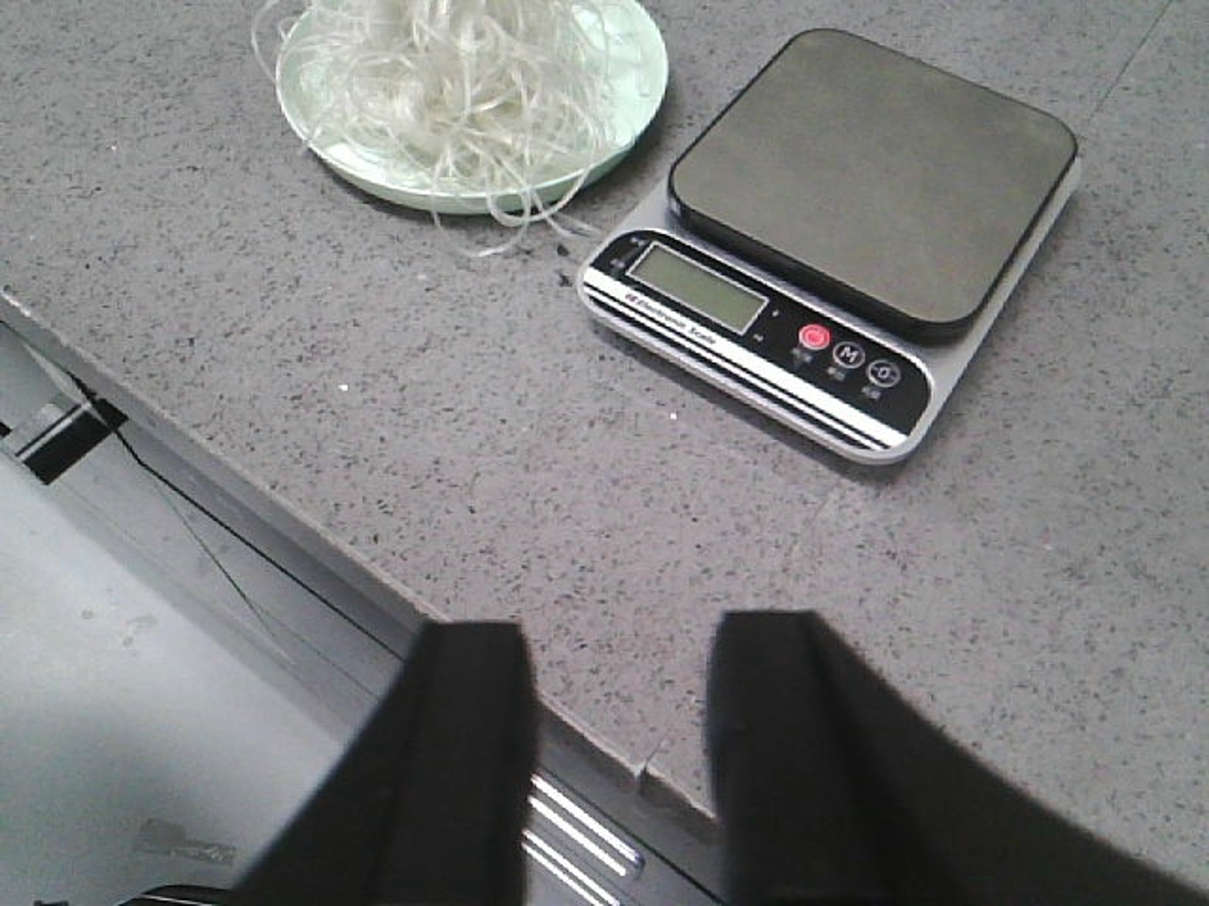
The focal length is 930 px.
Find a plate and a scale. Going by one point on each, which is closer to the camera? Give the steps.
Plate: at (635, 42), depth ≈ 46.7 cm
Scale: at (824, 259), depth ≈ 36.2 cm
Depths: 36.2 < 46.7
Closer to the camera: scale
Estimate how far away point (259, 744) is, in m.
1.116
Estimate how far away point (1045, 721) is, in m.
0.304
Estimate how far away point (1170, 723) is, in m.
0.305
